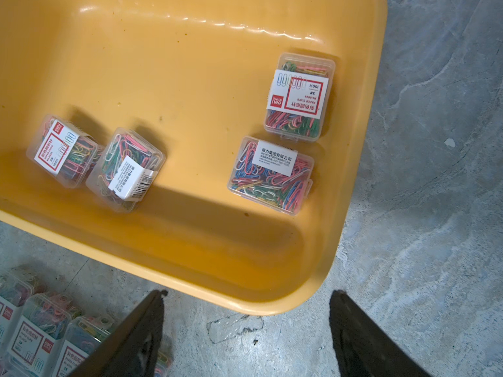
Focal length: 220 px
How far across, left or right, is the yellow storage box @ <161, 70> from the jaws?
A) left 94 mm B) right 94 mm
A
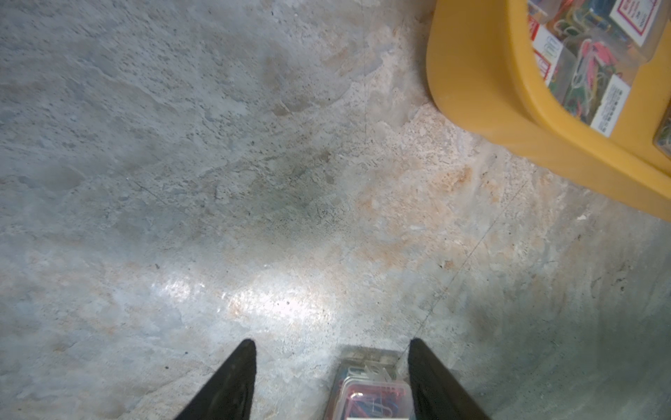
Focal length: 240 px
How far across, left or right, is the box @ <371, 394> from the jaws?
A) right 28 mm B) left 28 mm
A
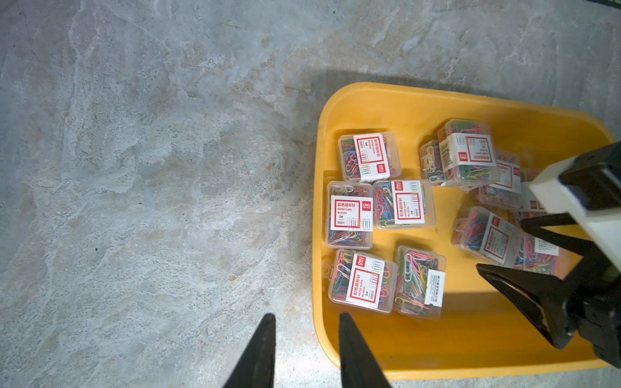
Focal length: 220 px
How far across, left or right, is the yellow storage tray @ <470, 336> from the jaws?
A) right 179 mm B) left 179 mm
A
